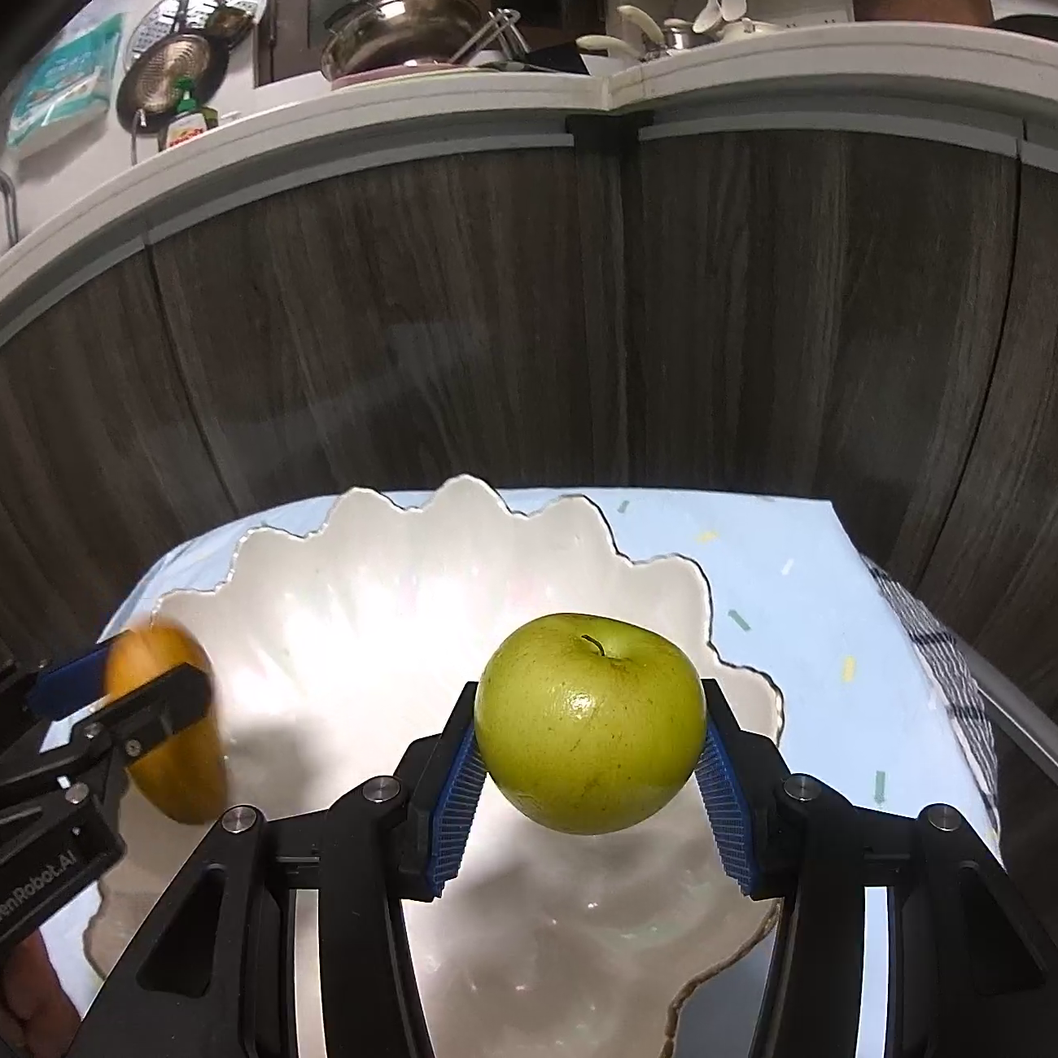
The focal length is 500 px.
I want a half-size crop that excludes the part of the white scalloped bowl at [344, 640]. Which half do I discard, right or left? left
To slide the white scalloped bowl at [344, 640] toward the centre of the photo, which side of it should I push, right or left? left
